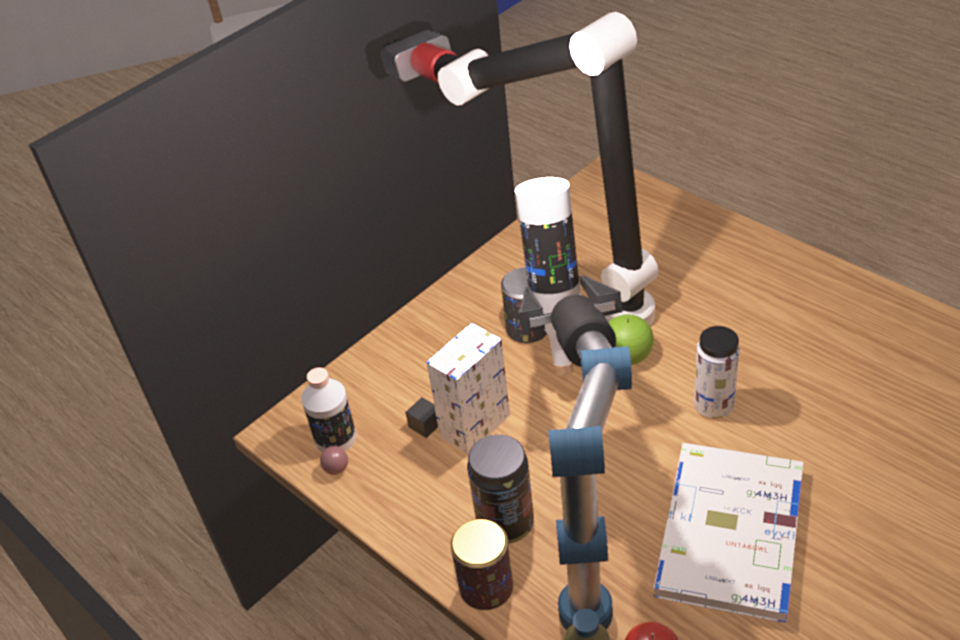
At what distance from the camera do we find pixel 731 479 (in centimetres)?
154.0

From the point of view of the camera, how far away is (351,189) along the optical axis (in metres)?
2.059

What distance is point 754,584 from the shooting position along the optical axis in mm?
1418

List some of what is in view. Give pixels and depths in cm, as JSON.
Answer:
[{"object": "jar", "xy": [501, 485], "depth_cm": 143.2}]

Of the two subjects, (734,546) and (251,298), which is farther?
(251,298)

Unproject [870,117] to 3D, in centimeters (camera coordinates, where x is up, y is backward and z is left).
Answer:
(64.6, -348.0, -124.5)

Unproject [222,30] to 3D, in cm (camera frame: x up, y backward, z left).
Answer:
(88.8, -334.6, 79.0)

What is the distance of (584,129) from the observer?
358.3cm

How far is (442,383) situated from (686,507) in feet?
1.257

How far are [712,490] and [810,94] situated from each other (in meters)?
2.419

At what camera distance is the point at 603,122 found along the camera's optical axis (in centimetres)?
156.1

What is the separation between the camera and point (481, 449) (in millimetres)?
1458

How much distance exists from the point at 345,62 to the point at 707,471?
939 mm

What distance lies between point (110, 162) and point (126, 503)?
1248 mm

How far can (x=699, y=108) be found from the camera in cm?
360.7

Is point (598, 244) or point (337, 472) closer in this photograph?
point (337, 472)

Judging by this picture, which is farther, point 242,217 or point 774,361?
point 242,217

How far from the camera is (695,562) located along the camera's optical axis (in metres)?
1.449
